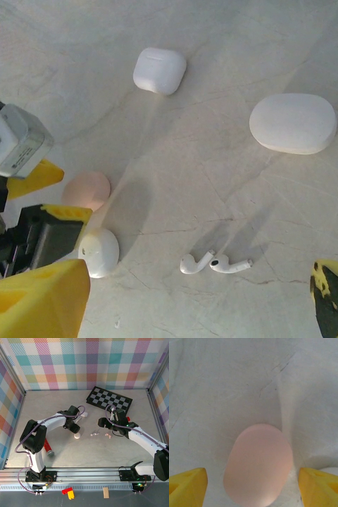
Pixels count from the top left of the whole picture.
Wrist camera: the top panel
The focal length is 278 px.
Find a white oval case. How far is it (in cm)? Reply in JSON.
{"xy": [294, 123], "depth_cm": 19.0}
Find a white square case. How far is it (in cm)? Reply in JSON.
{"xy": [159, 70], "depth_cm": 27.4}
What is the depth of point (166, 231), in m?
0.260
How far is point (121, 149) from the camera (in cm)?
31.1
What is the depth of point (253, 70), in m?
0.242
